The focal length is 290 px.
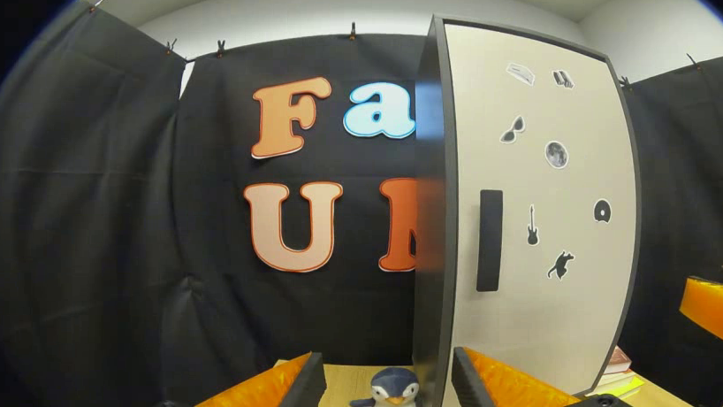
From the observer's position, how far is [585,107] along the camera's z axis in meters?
0.342

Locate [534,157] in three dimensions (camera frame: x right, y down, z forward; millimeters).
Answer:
(245, -82, 348)

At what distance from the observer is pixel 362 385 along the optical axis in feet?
2.202

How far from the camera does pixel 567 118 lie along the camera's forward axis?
34.5 cm

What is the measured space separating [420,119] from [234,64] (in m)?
0.851

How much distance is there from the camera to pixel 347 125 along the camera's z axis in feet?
2.911

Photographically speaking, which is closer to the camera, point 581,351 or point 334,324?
point 581,351

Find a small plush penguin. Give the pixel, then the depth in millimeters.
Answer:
(389, 405), 432 millimeters

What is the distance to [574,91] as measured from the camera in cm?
34.5

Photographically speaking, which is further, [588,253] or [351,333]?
[351,333]

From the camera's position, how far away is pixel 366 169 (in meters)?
0.854

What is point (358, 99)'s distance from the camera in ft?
2.961

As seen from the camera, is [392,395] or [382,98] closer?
[392,395]

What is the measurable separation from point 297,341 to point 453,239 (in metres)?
0.756

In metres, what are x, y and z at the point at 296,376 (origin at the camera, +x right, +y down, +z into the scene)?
(-0.034, 0.094, 0.111)

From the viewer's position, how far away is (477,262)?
1.141ft

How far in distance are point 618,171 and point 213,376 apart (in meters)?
1.311

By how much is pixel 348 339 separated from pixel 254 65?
118.6cm
